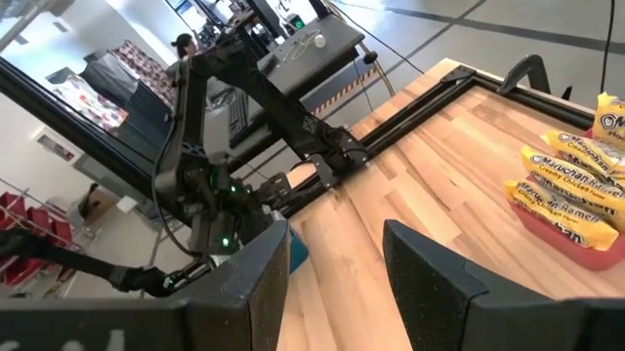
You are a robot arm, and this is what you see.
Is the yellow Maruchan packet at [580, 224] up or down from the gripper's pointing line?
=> Go down.
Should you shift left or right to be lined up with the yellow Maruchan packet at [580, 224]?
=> It's right for the yellow Maruchan packet at [580, 224].
